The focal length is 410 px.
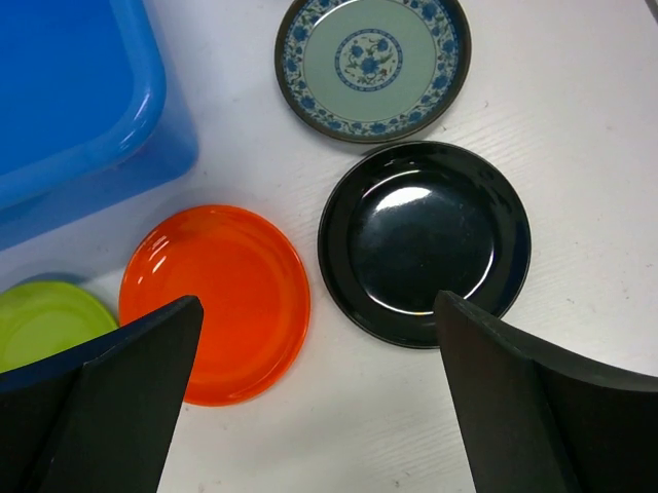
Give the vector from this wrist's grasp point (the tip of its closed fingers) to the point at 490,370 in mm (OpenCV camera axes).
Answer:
(43, 10, -52)

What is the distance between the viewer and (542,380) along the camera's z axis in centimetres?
7.3

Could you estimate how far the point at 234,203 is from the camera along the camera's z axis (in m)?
0.329

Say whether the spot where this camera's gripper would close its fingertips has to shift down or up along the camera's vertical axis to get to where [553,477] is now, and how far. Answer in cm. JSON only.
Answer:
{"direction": "down", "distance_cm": 2.2}

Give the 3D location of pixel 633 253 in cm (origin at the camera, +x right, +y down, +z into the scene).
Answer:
(21.9, 0.3, 29.1)

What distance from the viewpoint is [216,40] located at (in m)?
0.346

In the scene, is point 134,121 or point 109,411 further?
point 134,121

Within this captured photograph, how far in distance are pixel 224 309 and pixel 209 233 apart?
60mm

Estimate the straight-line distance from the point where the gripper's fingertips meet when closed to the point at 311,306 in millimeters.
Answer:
166

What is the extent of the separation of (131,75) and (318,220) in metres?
0.159

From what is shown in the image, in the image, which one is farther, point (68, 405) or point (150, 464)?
point (150, 464)

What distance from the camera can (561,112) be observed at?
0.306m

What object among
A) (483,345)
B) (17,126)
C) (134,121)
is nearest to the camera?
(483,345)

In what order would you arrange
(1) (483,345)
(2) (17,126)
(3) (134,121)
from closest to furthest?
1. (1) (483,345)
2. (3) (134,121)
3. (2) (17,126)

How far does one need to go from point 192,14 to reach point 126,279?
0.770 feet

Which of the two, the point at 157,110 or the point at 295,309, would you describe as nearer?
the point at 157,110

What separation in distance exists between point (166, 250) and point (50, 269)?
11.1 cm

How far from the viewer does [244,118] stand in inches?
13.21

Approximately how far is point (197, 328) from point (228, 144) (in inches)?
8.81

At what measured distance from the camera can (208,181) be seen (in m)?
0.333

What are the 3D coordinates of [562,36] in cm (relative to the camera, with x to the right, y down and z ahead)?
(18.0, -16.6, 31.2)

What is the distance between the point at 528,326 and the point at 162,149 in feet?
0.940

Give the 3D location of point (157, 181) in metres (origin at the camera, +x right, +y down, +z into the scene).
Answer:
(-0.138, -0.055, 0.323)

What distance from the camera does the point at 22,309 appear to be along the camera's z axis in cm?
33.0

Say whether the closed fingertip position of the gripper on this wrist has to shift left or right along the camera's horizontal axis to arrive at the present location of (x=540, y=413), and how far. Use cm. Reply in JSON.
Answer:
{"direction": "right", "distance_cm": 4.4}

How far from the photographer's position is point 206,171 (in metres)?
0.335

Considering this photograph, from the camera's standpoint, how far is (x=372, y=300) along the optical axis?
298 mm
